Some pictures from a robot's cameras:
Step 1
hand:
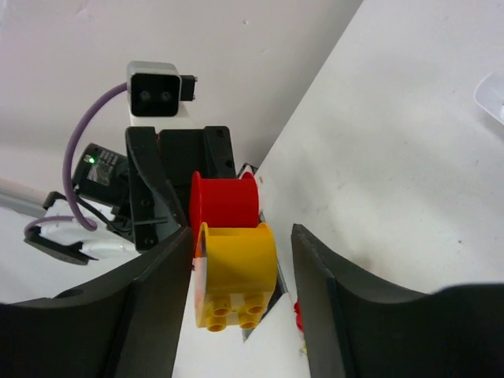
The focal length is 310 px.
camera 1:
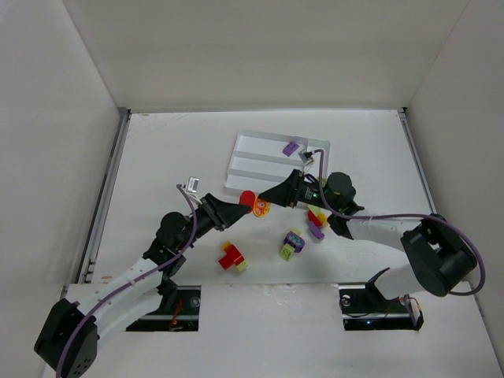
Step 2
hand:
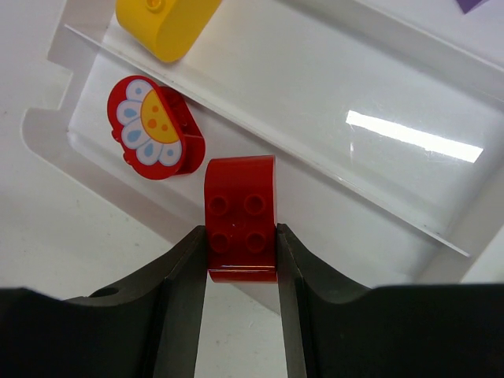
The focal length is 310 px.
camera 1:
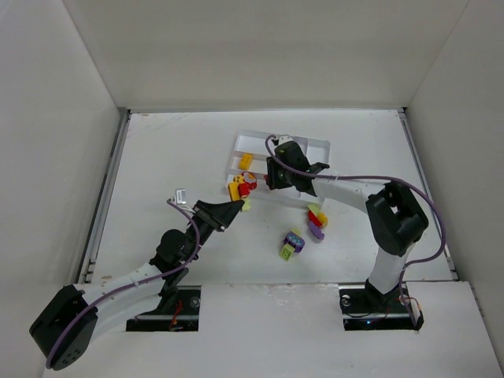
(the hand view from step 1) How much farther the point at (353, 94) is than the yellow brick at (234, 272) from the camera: 35 centimetres.
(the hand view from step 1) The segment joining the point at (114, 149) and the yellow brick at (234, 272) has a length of 66 centimetres.
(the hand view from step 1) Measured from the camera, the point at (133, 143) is 24 centimetres away.
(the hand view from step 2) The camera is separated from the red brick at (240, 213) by 13 centimetres.
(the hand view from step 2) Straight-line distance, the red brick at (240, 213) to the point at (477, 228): 12 centimetres.
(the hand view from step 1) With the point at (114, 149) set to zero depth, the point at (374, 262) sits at -38 centimetres.
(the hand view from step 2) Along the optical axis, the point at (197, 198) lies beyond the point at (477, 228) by 6 centimetres.
